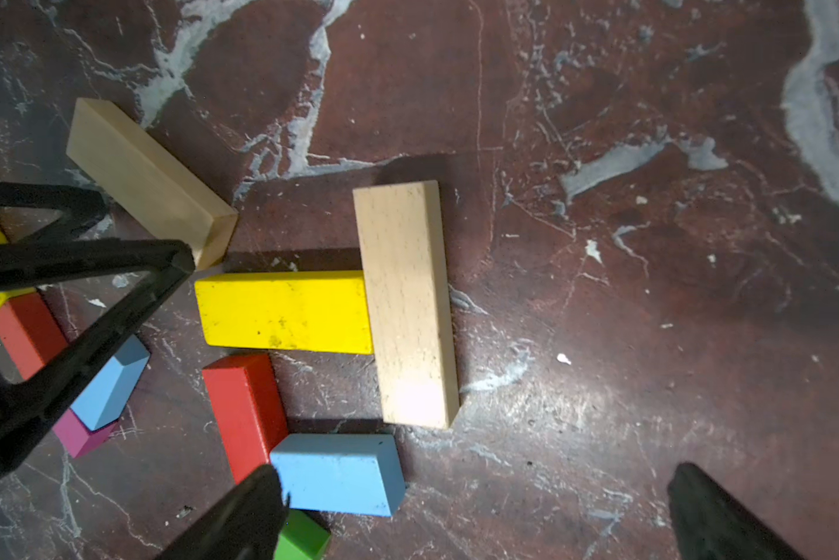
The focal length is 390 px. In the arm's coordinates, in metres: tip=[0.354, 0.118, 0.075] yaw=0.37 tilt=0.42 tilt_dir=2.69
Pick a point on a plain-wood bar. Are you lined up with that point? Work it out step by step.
Plain-wood bar: at (407, 303)
Going straight down, the gripper lands at: (522, 369)
Error right in the image ≈ -0.043 m
Error up in the image ≈ 0.025 m
Image right, in the arm's axes = (cos(yaw), sin(yaw)) = (cos(0.37), sin(0.37)) = (0.932, 0.362)
Image up, in the arm's axes = (-sin(yaw), cos(yaw)) = (-0.362, 0.932)
Move = error right · image right + error up · image up = -0.043 · (0.932, 0.362) + 0.025 · (-0.362, 0.932) = (-0.049, 0.008) m
Target = tip + move = (0.354, 0.118) + (-0.049, 0.008) = (0.305, 0.126) m
Length of the move = √((-0.049)² + 0.008²) = 0.050 m
Lined up (within 0.02 m)? 0.050 ≥ 0.02, so no
